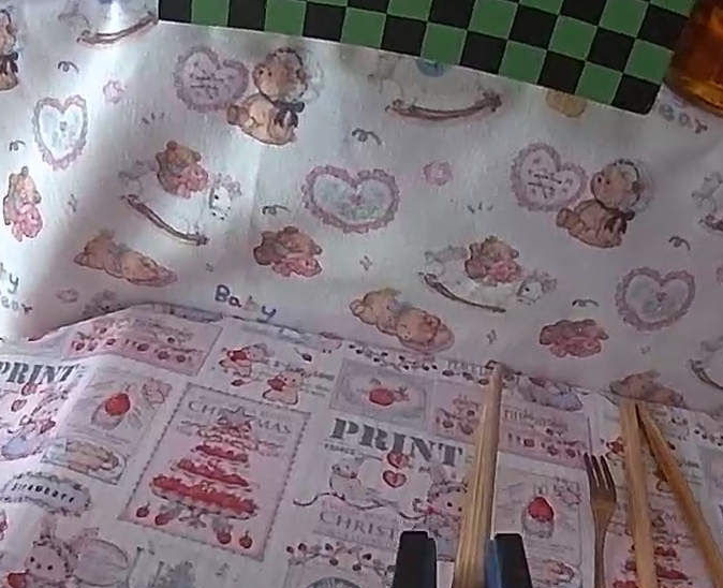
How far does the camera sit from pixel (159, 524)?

21.3 cm or so.

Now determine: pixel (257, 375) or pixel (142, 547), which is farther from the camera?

It would be pixel (257, 375).

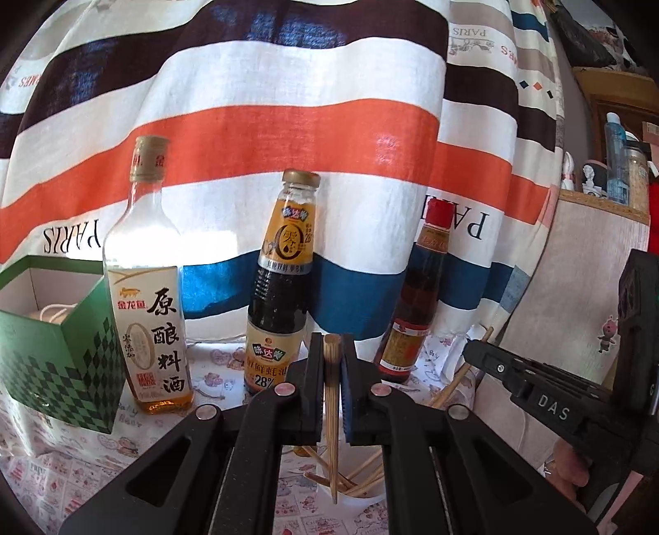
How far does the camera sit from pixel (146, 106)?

14.0 cm or so.

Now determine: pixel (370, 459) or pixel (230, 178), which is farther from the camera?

It would be pixel (370, 459).

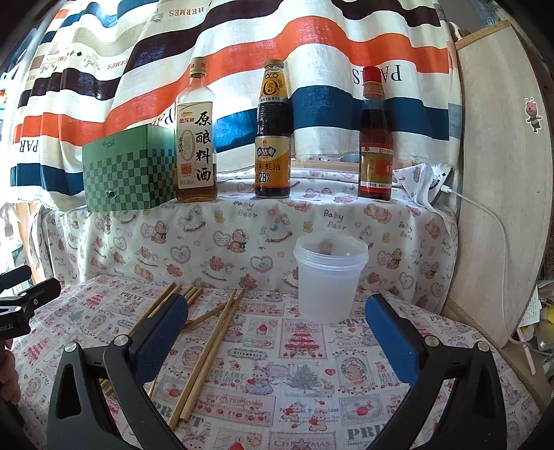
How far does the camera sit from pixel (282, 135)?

30.6 cm or so.

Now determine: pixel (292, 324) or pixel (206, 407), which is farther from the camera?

It would be pixel (292, 324).

